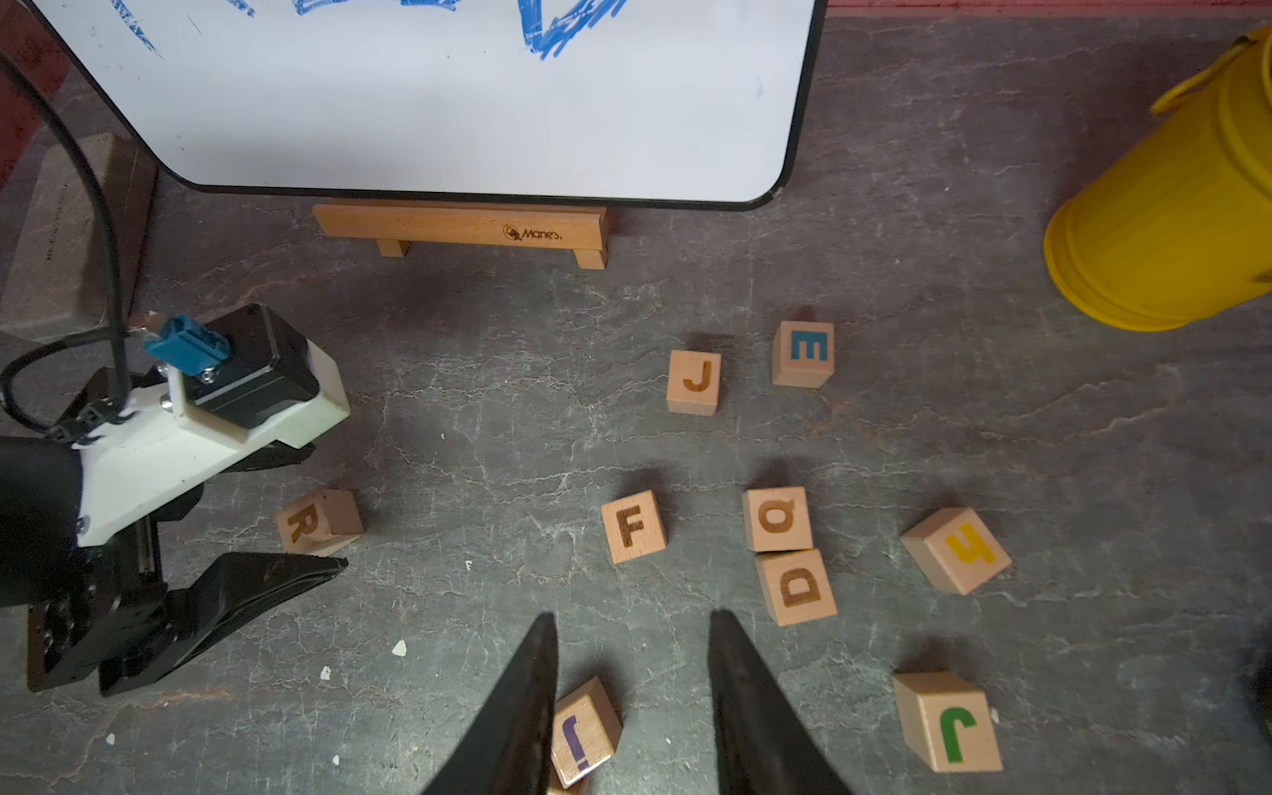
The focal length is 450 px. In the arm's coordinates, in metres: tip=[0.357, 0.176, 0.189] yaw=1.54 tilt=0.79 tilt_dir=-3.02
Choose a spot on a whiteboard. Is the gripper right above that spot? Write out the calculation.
Whiteboard: pixel (616, 101)
Going straight down, the gripper lands at: (676, 582)
Offset right in the image ≈ -0.020 m
Offset up in the image ≈ 0.220 m
Image right, in the arm's axes = (cos(yaw), sin(yaw)) = (cos(1.54), sin(1.54)) = (0.031, 1.000)
Image up, in the arm's axes = (-sin(yaw), cos(yaw)) = (-1.000, 0.031)
Move = offset right · image right + offset up · image up = -0.020 · (0.031, 1.000) + 0.220 · (-1.000, 0.031) = (-0.221, -0.013) m
Target = tip + move = (0.357, 0.176) + (-0.221, -0.013) = (0.136, 0.163) m
Distance to move = √((-0.221)² + (-0.013)²) = 0.221 m
Lined up (within 0.02 m)? 0.221 ≥ 0.02, so no
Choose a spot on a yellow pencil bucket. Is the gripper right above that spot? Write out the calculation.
Yellow pencil bucket: pixel (1128, 263)
Going straight down, the gripper lands at: (676, 582)
Offset right in the image ≈ 0.243 m
Offset up in the image ≈ 0.153 m
Image right, in the arm's axes = (cos(yaw), sin(yaw)) = (cos(1.54), sin(1.54)) = (0.031, 1.000)
Image up, in the arm's axes = (-sin(yaw), cos(yaw)) = (-1.000, 0.031)
Move = offset right · image right + offset up · image up = 0.243 · (0.031, 1.000) + 0.153 · (-1.000, 0.031) = (-0.145, 0.248) m
Target = tip + move = (0.357, 0.176) + (-0.145, 0.248) = (0.212, 0.424) m
Distance to move = √((-0.145)² + 0.248²) = 0.287 m
Lined up (within 0.02 m)? 0.287 ≥ 0.02, so no
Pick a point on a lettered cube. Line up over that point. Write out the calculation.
Lettered cube: pixel (943, 707)
Going straight down, the gripper lands at: (676, 582)
Offset right in the image ≈ 0.122 m
Offset up in the image ≈ -0.046 m
Image right, in the arm's axes = (cos(yaw), sin(yaw)) = (cos(1.54), sin(1.54)) = (0.031, 1.000)
Image up, in the arm's axes = (-sin(yaw), cos(yaw)) = (-1.000, 0.031)
Move = offset right · image right + offset up · image up = 0.122 · (0.031, 1.000) + (-0.046) · (-1.000, 0.031) = (0.050, 0.121) m
Target = tip + move = (0.357, 0.176) + (0.050, 0.121) = (0.407, 0.297) m
Distance to move = √(0.050² + 0.121²) = 0.131 m
Already lined up (within 0.02 m)? 0.131 ≥ 0.02, so no
